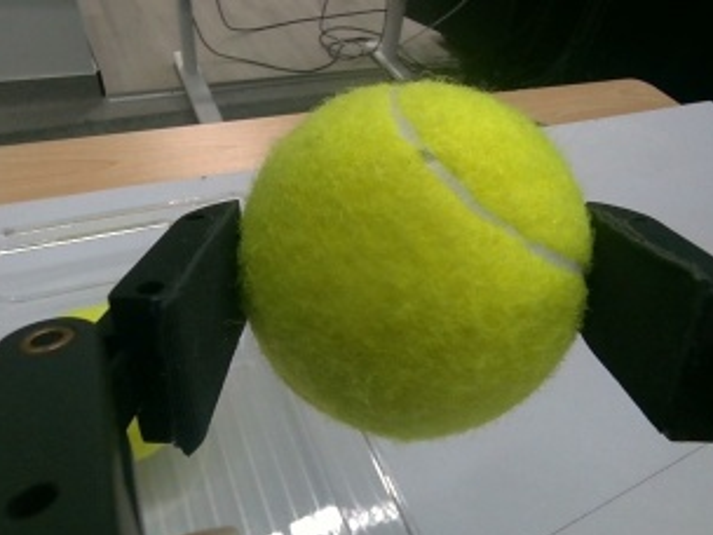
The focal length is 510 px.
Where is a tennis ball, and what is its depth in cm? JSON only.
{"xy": [413, 261], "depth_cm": 8.1}
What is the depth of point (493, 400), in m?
0.092
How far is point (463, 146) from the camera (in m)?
0.083
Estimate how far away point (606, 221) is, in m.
0.098
